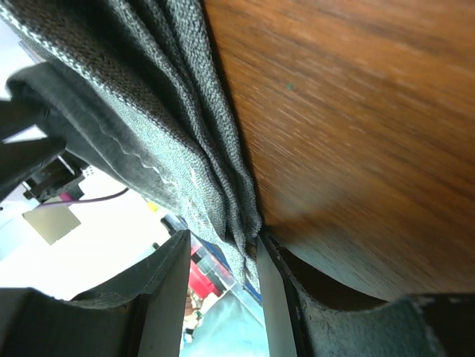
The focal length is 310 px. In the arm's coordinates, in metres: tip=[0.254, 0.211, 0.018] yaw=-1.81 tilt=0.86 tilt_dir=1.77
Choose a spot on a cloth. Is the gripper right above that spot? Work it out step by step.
Cloth: pixel (128, 85)
Going straight down, the gripper lands at: (223, 234)
Error right in the image: about -0.033 m
Error up in the image: about 0.077 m
Image right, in the arm's axes = (cos(yaw), sin(yaw)) = (cos(-1.81), sin(-1.81)) = (-0.237, -0.972)
Image up, in the arm's axes = (-sin(yaw), cos(yaw)) = (0.972, -0.237)
Move = error right * image right + error up * image up = -0.033 * (-0.237, -0.972) + 0.077 * (0.972, -0.237) = (0.083, 0.014) m
Goal = tip + move = (0.254, 0.211) + (0.083, 0.014) = (0.337, 0.225) m
Distance to move = sqrt(0.083^2 + 0.014^2) = 0.084 m
Lined up (within 0.02 m)? 0.084 >= 0.02, so no
